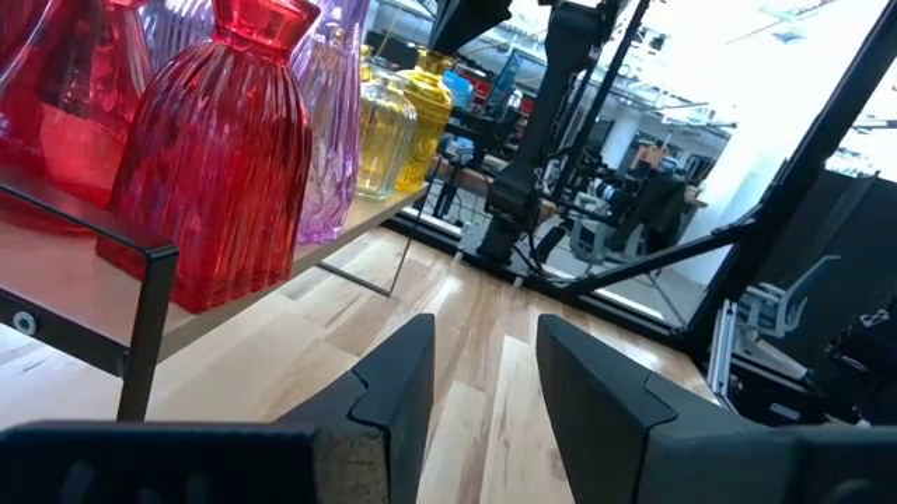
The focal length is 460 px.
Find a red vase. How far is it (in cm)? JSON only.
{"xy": [210, 182], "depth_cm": 15.3}
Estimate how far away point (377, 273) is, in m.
0.60
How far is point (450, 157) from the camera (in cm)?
184.6
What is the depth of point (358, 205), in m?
0.34
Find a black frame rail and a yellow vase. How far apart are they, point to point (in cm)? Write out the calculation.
Black frame rail: at (129, 361), depth ≈ 13.3 cm
Yellow vase: at (428, 93), depth ≈ 38.9 cm
Gap across the image ≈ 18.7 cm
Depth gap = 38.9 - 13.3 = 25.6 cm
Straight-line distance = √(gap across the image² + depth gap²) = √(18.7² + 25.6²) = 31.7 cm
